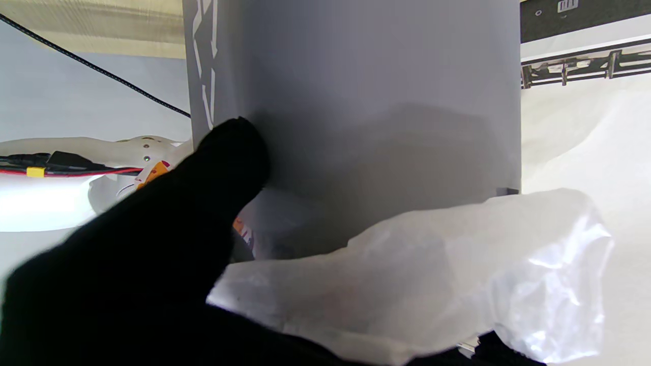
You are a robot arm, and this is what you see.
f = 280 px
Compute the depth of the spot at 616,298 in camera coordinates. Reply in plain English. Estimated at 36.0 cm.
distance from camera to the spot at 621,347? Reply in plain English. Roughly 35.6 cm from the viewpoint.
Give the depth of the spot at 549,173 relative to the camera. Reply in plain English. Around 41.8 cm.
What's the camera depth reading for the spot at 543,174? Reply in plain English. Its depth is about 42.3 cm.
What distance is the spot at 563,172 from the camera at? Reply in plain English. Its depth is about 40.4 cm.
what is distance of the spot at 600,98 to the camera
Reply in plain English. The depth is 37.2 cm.
